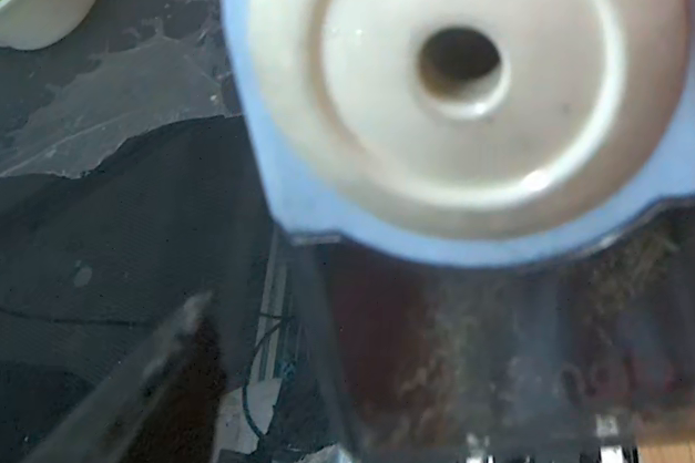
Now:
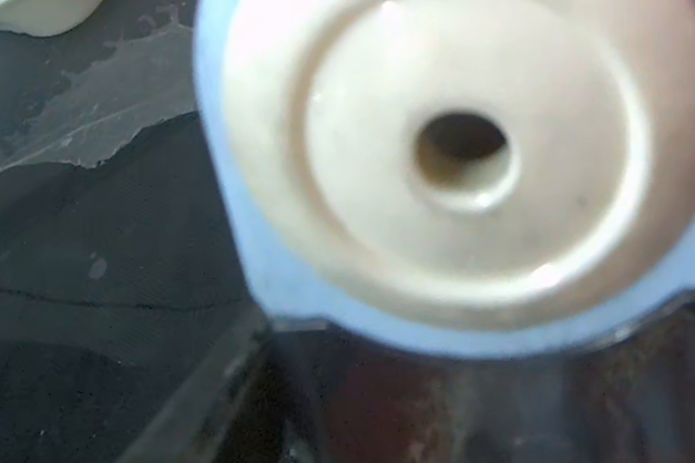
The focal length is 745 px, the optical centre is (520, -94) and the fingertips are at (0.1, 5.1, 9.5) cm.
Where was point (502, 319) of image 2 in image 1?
[497, 227]
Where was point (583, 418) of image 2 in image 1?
[574, 329]
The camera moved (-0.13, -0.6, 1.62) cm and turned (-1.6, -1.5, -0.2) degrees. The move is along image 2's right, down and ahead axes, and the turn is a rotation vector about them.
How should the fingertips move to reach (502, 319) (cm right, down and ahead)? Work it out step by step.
Match in image 1: (497, 227)
Lens distortion: small
Without the rotation = (497, 227) rotated by (1.6, 1.5, 0.2) degrees = (516, 202)
Shift in y = 202 - 319 = -117 px
Pixels from centre = 202 - (-94) = 296 px
Depth = (focal length * move down - pixels from centre * move ahead) / shift = (745 * (-0.6) - 296 * 1.62) / (-117) = (-447 - 479.52) / (-117) = -926.52 / (-117) = 7.9 cm
Right of the camera ≈ -0.2 cm
Down from the camera ≈ 4.1 cm
From the fingertips = (right, down, depth) - fingertips = (-0.2, 4.1, 7.9) - (0.1, 5.1, 9.5) = (-0.3, -1.0, -1.6) cm
Between the fingers? maybe
